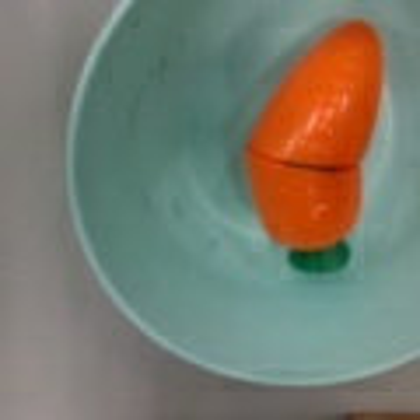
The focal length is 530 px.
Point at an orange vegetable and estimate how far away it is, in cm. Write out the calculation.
Pixel: (306, 148)
Opposite edges: (291, 248), (330, 38)
Size in the image = sqrt((330 - 291)^2 + (248 - 38)^2) = 214 px
Actual size: about 6.2 cm
Depth = focal length * actual size / size in the image = 530 * 6.2 / 214 = 15.4 cm
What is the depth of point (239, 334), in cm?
16.9
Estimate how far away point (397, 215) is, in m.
0.187
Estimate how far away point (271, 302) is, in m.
0.183
